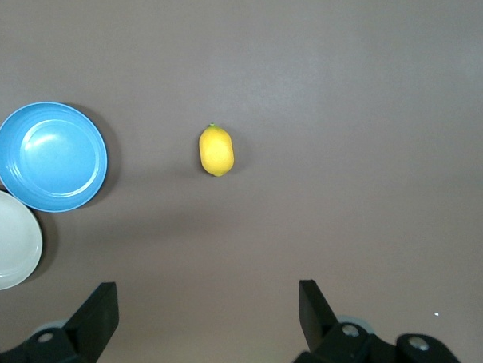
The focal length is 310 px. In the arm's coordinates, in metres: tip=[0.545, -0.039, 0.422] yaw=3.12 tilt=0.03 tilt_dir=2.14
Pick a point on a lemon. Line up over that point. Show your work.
Lemon: pixel (216, 150)
Spot straight below the gripper: (217, 176)
Offset right in the image ≈ -0.001 m
Offset up in the image ≈ 0.047 m
Image right, in the arm's axes = (cos(yaw), sin(yaw)) = (cos(3.12), sin(3.12)) = (-1.000, 0.022)
Image up, in the arm's axes = (-sin(yaw), cos(yaw)) = (-0.022, -1.000)
Move = offset right × image right + offset up × image up = -0.001 × (-1.000, 0.022) + 0.047 × (-0.022, -1.000) = (0.000, -0.047) m
New position = tip + move = (0.545, -0.039) + (0.000, -0.047) = (0.545, -0.086) m
Distance to move = √(0.000² + (-0.047)²) = 0.047 m
Lined up before the move (within 0.02 m)? 0.047 ≥ 0.02, so no
